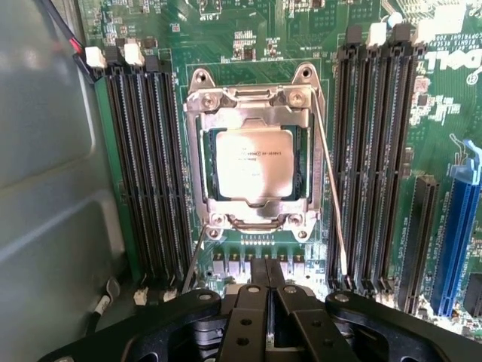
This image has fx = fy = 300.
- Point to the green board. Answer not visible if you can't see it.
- (256, 45)
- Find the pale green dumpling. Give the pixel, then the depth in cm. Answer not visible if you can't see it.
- not visible
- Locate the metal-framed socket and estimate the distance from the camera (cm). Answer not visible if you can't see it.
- (197, 151), 17.5 cm
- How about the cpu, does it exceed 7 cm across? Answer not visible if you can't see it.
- No.
